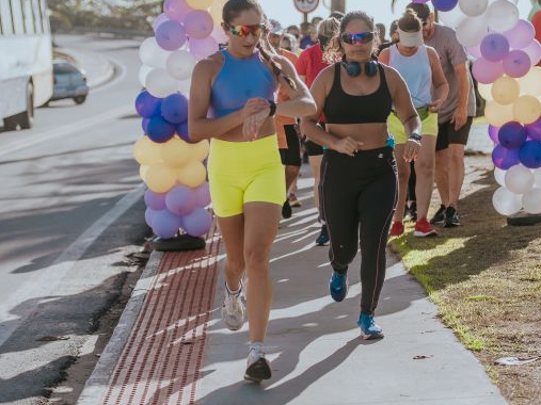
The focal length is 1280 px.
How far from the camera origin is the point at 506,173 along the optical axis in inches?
445

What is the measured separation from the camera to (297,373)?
6.50 m

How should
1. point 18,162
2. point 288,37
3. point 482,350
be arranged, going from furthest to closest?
point 18,162
point 288,37
point 482,350

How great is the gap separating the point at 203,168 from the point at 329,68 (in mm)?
3608

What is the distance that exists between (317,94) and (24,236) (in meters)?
5.85

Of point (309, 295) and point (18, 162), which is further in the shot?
point (18, 162)

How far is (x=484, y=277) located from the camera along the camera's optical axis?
8953mm

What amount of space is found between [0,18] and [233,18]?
865 inches

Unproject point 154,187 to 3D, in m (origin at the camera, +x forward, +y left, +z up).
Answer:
(10.72, 0.98, 0.13)

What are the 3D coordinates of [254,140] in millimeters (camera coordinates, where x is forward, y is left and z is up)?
(6412, 80, 313)

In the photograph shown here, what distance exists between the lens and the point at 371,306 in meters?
7.17

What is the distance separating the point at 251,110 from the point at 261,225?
61 cm

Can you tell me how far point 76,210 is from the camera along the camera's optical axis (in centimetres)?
1428

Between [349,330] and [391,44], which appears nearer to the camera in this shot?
[349,330]

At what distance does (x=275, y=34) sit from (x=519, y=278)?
4.14m

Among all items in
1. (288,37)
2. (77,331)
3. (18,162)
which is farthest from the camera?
(18,162)

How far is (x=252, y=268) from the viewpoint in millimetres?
6456

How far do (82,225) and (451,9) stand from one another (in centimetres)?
454

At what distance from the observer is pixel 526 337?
7068 millimetres

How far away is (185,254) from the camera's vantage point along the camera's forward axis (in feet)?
35.2

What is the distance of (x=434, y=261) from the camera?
9.63m

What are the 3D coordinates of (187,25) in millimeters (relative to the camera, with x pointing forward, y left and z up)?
(10253, 669, 1428)

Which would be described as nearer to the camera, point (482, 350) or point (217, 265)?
point (482, 350)
